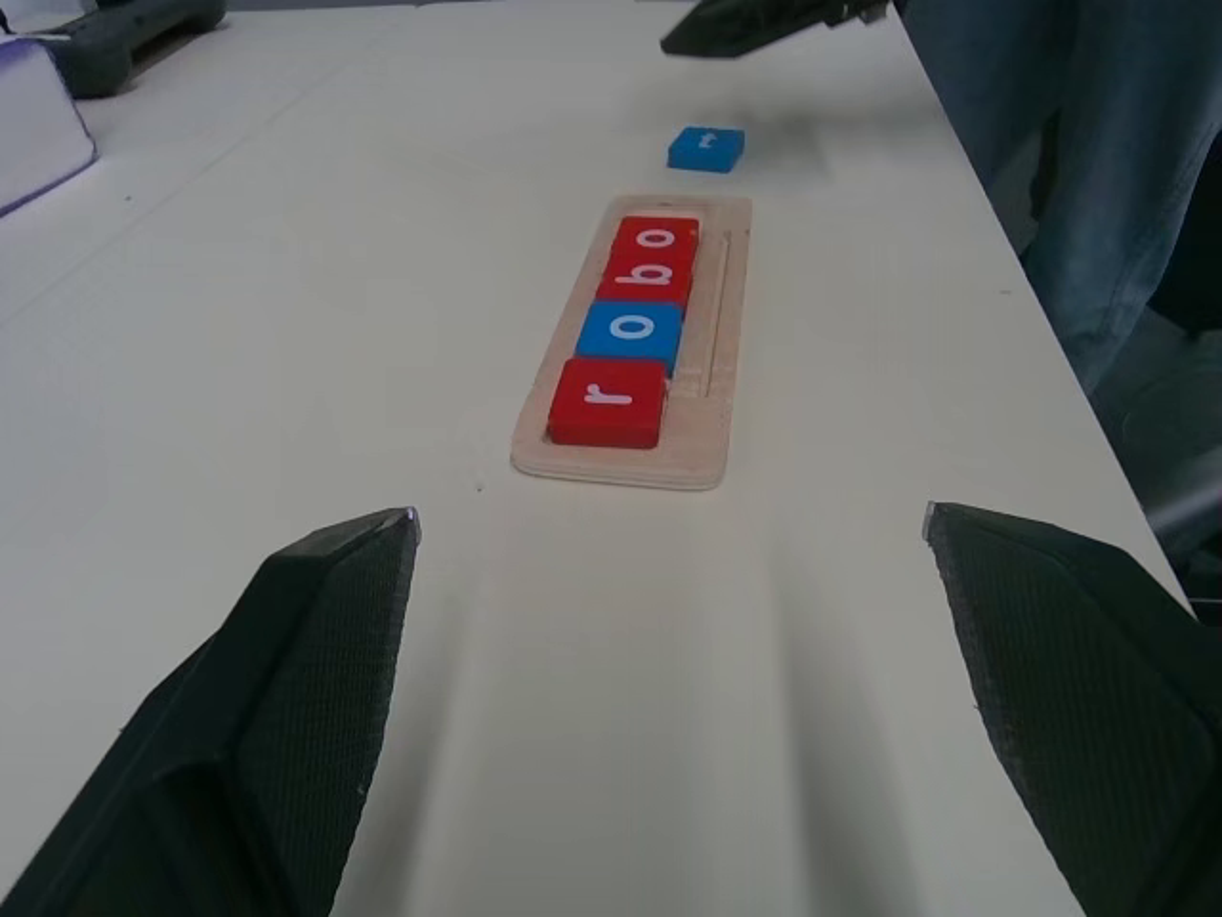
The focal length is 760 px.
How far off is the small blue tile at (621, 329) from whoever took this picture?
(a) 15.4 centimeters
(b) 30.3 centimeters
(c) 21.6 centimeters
(c) 21.6 centimeters
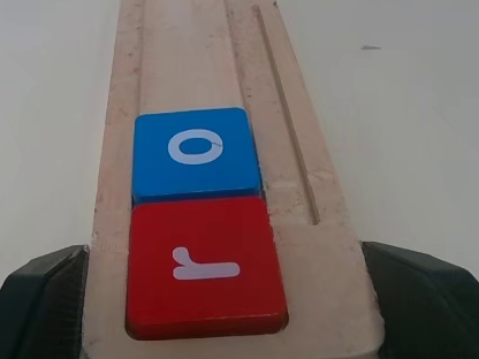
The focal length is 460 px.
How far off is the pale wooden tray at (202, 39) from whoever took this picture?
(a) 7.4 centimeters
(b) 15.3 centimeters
(b) 15.3 centimeters
